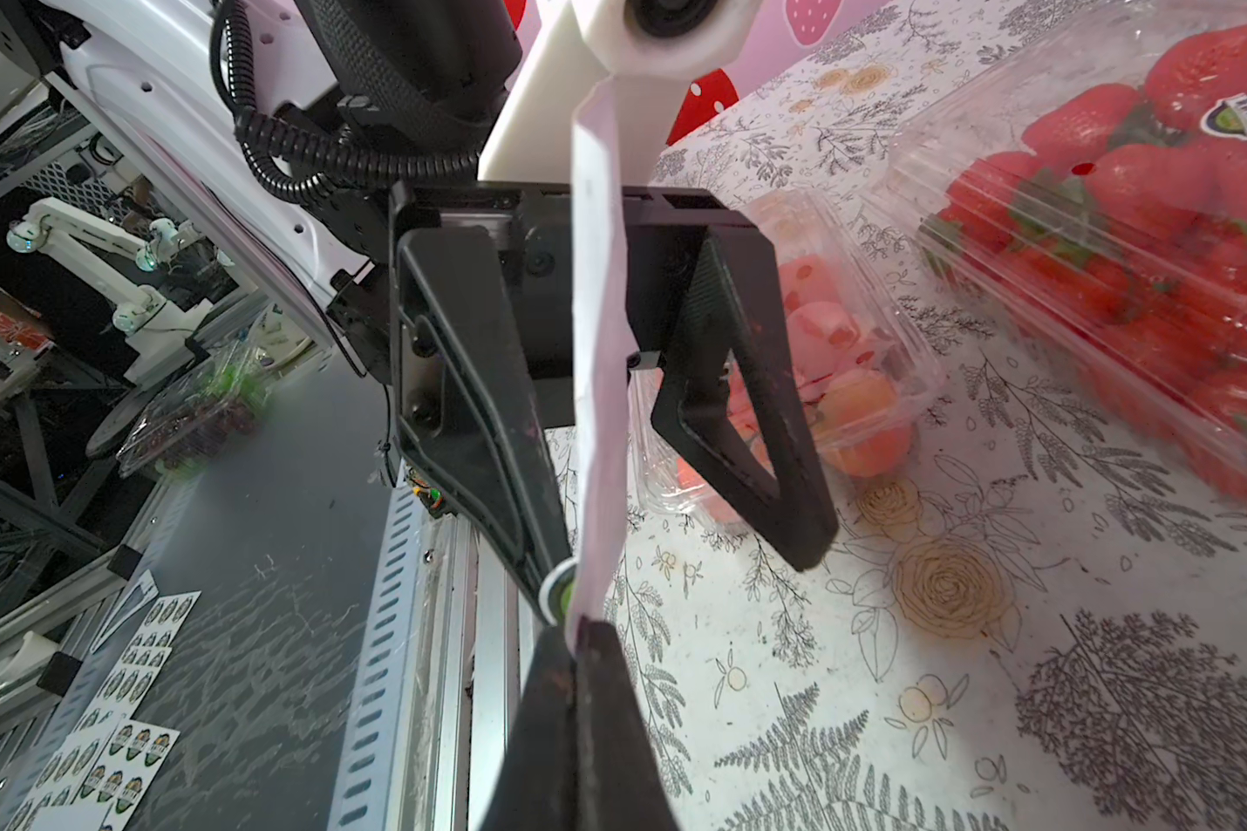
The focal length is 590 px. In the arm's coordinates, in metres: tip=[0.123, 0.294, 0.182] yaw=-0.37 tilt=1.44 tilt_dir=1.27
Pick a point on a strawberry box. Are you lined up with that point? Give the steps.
Strawberry box: pixel (1161, 189)
Spot straight below the gripper: below the image
Error right in the image ≈ 0.199 m
Error up in the image ≈ 0.163 m
Image right, in the arm's axes = (cos(yaw), sin(yaw)) = (cos(-0.37), sin(-0.37)) = (0.932, -0.362)
Image up, in the arm's axes = (-sin(yaw), cos(yaw)) = (0.362, 0.932)
Move = error right × image right + error up × image up = 0.199 × (0.932, -0.362) + 0.163 × (0.362, 0.932) = (0.244, 0.080) m
New position = tip + move = (0.123, 0.294) + (0.244, 0.080) = (0.367, 0.374) m
Length of the move = √(0.244² + 0.080²) = 0.257 m
Lined up (within 0.02 m)? 0.257 ≥ 0.02, so no
